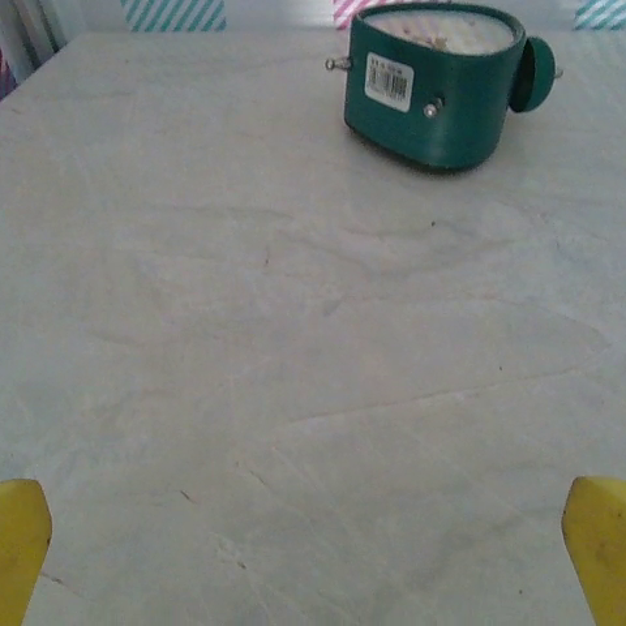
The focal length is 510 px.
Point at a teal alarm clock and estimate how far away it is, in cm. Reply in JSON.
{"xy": [440, 71], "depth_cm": 22.2}
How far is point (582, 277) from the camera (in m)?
0.21
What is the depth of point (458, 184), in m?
0.25
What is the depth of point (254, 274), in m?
0.22
